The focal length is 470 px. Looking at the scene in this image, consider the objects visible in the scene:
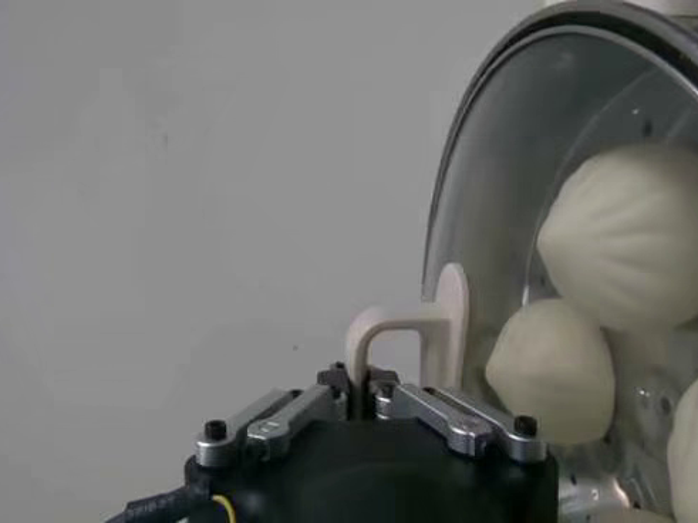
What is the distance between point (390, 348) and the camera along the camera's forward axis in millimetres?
533

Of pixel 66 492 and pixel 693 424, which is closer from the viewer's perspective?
pixel 693 424

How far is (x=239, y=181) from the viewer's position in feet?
1.614

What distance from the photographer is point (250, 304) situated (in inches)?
20.21

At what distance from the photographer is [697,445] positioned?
0.130 meters

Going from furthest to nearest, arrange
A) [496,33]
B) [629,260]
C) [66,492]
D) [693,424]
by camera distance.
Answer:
[66,492]
[496,33]
[629,260]
[693,424]

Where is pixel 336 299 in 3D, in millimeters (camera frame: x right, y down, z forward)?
(-15, 42, 518)

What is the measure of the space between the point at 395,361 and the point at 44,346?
1.301 feet

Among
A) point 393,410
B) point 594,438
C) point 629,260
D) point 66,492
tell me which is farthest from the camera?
point 66,492

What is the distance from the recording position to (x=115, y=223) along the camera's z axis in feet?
1.615

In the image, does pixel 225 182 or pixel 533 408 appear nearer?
pixel 533 408

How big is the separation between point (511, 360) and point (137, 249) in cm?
40.3

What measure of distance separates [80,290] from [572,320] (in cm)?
48.5

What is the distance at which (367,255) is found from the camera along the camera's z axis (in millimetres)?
512

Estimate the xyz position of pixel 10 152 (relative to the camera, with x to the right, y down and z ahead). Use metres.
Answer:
(-0.357, -0.115, 0.475)

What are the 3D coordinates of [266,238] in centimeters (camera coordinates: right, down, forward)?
(-8.9, -2.5, 50.3)

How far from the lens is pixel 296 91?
0.479m

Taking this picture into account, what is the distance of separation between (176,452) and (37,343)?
201mm

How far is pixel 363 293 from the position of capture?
1.701ft

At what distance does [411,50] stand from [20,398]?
57.7cm

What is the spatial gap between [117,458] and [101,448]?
0.022 meters

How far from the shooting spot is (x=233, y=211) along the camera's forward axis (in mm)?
497

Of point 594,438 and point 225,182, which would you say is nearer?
point 594,438
